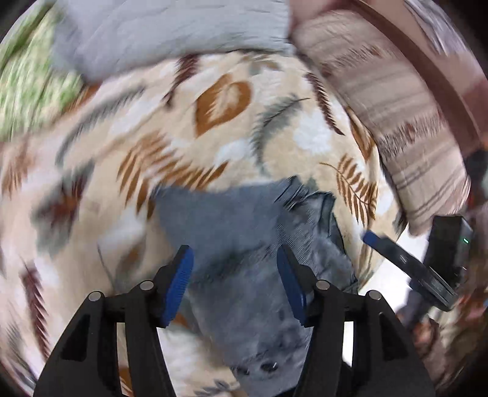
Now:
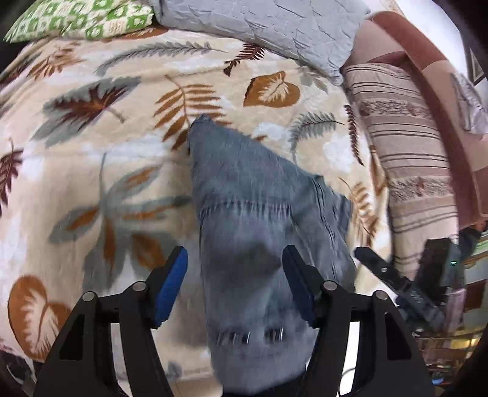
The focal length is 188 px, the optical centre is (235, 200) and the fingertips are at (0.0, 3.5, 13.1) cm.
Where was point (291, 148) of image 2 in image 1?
[257, 161]
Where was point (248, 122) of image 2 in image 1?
[206, 153]
